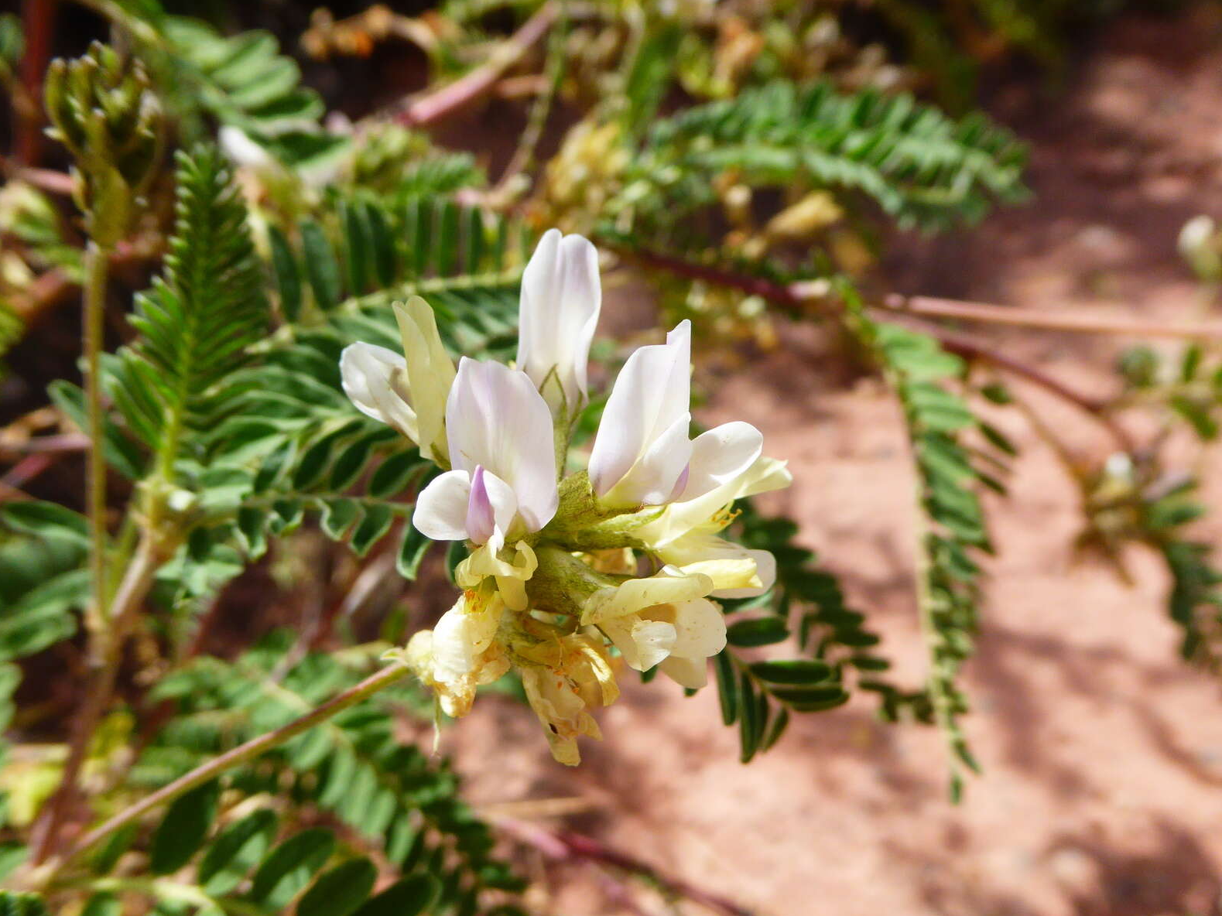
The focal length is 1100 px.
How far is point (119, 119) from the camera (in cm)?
6.3
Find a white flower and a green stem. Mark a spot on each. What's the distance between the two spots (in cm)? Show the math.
White flower: at (491, 473), depth ≈ 5.7 cm
Green stem: at (97, 428), depth ≈ 6.8 cm
Gap in the image plane ≈ 2.6 cm
Depth gap = 6.8 - 5.7 = 1.1 cm
Straight-line distance = √(gap in the image plane² + depth gap²) = √(2.6² + 1.1²) = 2.8 cm
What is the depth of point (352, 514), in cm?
7.2
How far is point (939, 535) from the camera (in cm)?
9.8
